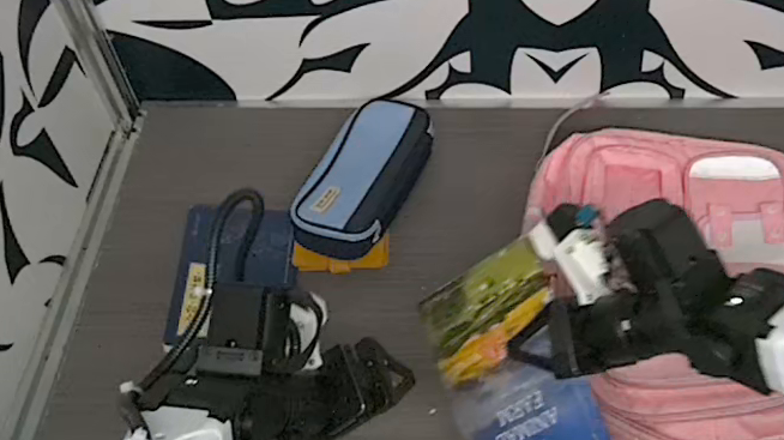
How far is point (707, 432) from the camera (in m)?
0.888
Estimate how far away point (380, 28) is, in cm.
119.5
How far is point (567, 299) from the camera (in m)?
0.752
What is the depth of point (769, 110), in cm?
123.9
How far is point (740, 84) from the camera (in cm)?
127.4
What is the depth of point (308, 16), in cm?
117.5
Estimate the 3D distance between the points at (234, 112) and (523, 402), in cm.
67.6
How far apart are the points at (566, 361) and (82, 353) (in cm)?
61.1
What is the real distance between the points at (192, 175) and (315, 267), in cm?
27.1
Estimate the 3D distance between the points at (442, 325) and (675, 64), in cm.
55.8
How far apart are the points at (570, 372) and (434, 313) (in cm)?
19.6
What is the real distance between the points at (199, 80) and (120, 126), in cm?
14.6
